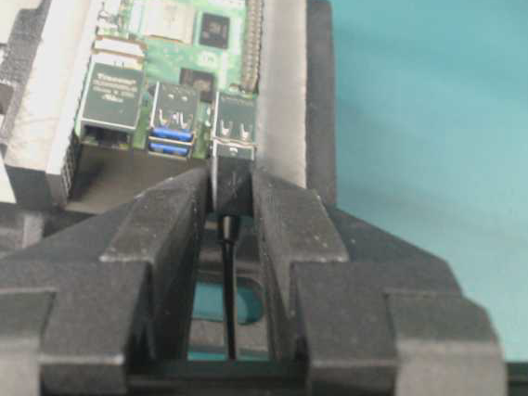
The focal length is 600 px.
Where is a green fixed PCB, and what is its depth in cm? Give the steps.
Position in the image: (178, 31)
Edge pixels: (93, 42), (257, 67)
Size in the image = √((257 - 93)² + (67 - 42)²) = 166 px
Physical size ≈ 4.9 cm
Distance = focal length × physical size / size in the image = 600 × 4.9 / 166 = 17.7 cm
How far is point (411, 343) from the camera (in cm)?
6.9
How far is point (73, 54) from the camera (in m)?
0.163
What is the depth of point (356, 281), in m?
0.083
